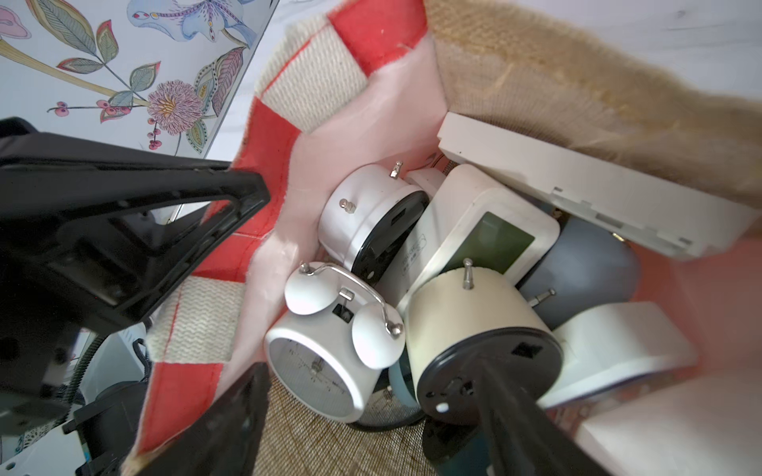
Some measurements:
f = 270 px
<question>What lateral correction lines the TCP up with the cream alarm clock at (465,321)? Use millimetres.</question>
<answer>44 mm to the right</answer>
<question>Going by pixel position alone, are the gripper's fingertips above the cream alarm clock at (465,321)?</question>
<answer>no</answer>
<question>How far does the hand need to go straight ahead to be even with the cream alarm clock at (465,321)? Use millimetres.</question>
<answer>34 mm</answer>
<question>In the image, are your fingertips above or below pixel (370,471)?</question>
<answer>above</answer>
